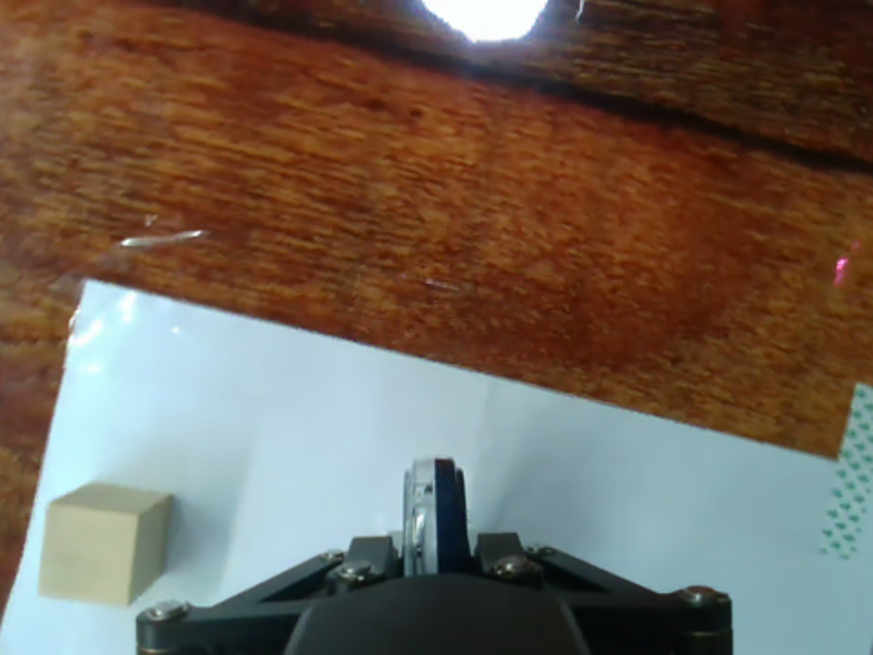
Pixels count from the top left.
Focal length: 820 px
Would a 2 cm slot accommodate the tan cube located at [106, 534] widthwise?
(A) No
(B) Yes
A
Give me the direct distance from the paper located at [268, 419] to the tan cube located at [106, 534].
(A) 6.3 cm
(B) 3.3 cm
A
